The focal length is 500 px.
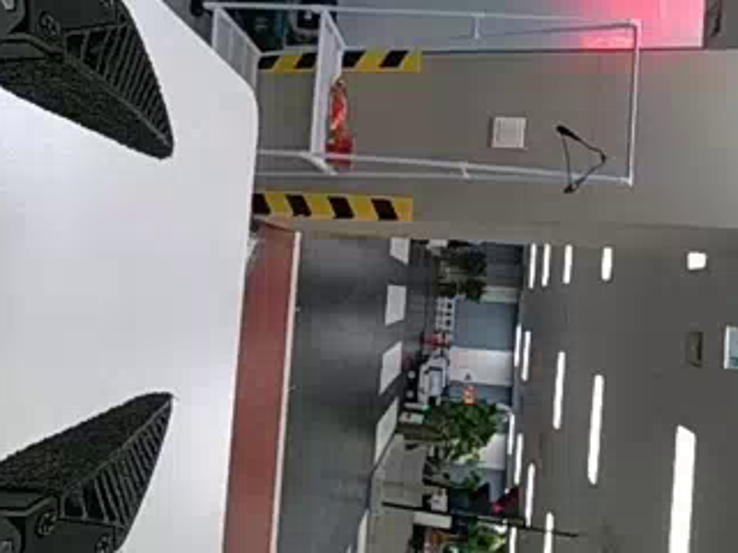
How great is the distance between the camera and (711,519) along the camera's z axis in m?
3.195

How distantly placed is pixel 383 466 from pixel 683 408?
4373 mm

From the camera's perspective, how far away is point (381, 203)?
2.082 meters

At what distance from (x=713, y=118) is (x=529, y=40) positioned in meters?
0.753

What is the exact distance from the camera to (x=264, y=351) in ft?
8.937

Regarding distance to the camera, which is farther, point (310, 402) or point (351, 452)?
point (351, 452)

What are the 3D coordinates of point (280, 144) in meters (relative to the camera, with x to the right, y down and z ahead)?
(-0.386, -0.578, 2.173)

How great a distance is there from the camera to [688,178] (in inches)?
72.55

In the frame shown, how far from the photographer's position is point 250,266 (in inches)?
84.72

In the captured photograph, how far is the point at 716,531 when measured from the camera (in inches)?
123.80

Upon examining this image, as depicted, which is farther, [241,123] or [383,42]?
[383,42]

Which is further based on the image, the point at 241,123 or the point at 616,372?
the point at 616,372

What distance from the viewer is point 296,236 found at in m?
3.087

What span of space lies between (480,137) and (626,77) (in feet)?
1.920

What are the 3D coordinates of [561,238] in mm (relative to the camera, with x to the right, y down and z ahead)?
(930, -184, 2410)

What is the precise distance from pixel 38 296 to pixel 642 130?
6.847 feet

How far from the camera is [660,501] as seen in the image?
4.033 metres

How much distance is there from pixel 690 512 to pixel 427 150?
3.282 metres

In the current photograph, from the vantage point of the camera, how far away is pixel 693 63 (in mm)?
1864

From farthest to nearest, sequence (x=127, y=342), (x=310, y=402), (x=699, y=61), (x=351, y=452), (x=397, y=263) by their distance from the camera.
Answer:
(x=397, y=263)
(x=351, y=452)
(x=310, y=402)
(x=699, y=61)
(x=127, y=342)

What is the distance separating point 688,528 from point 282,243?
3443 mm

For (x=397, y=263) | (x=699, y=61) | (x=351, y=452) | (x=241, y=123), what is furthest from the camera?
(x=397, y=263)

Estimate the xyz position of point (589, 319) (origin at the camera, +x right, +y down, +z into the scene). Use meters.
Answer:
(3.020, 0.585, 6.840)
